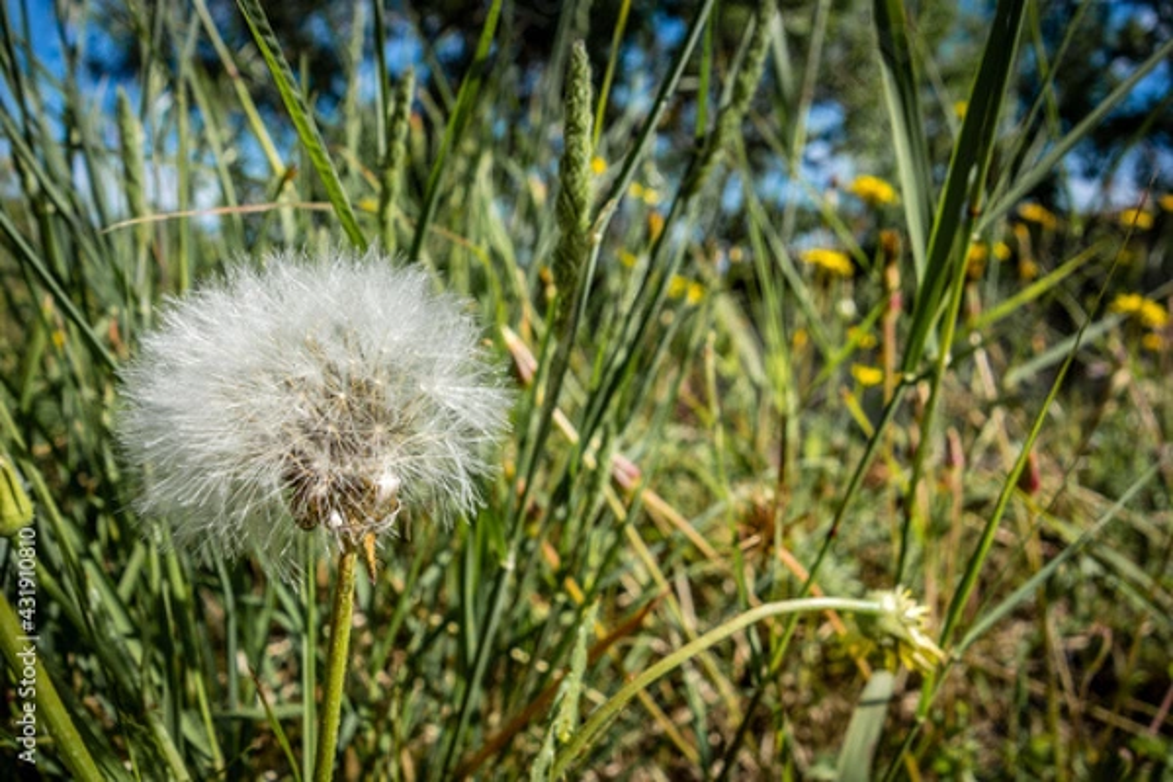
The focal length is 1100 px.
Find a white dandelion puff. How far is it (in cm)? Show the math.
Location: (309, 407)
Edge pixels: (122, 442), (497, 372)
Apparent size = sqrt((497 - 122)^2 + (442 - 372)^2) = 381 px
True size: about 4.8 cm
Depth = focal length * true size / apparent size = 1100 * 4.8 / 381 = 13.9 cm
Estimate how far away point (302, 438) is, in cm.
13.2
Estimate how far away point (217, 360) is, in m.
0.14
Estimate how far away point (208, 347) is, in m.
0.14
